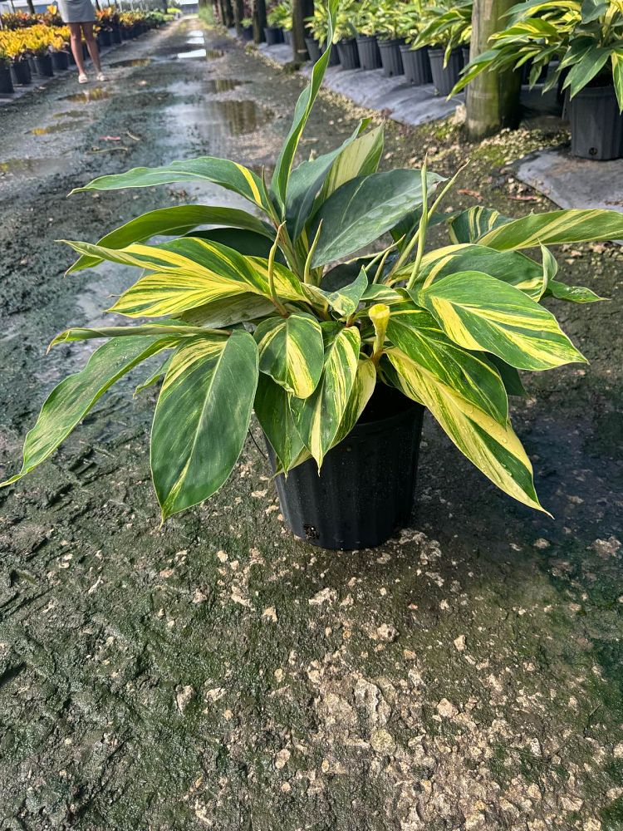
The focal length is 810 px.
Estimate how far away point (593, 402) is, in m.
1.65
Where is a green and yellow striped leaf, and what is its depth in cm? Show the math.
Pixel: (190, 275)
Endpoints: (69, 243), (300, 283)
Size in pixels = √((300 - 69)² + (283 - 243)²) = 234 px
Physical size ≈ 37.8 cm
Depth = focal length × physical size / size in pixels = 810 × 37.8 / 234 = 130.8 cm
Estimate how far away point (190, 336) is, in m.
1.34
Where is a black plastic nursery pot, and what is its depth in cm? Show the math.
Pixel: (358, 479)
Endpoints: (306, 540), (421, 405)
Size in pixels = √((421 - 306)² + (540 - 405)²) = 177 px
Physical size ≈ 30.8 cm
Depth = focal length × physical size / size in pixels = 810 × 30.8 / 177 = 140.9 cm
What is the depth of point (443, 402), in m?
1.30
